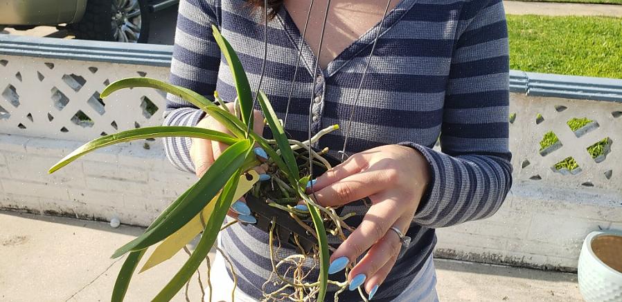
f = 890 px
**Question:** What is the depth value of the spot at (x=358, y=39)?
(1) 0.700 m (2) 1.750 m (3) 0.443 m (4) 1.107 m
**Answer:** 4

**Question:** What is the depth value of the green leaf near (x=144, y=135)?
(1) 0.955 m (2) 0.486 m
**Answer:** 1

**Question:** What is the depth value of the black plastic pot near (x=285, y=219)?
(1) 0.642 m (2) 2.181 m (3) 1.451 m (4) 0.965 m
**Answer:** 4

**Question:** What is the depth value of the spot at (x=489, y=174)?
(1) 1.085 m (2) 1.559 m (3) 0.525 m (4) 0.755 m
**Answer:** 1

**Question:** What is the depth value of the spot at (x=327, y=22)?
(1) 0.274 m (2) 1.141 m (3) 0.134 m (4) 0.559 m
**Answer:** 2

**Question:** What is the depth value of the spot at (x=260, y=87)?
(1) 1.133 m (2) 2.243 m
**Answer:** 1

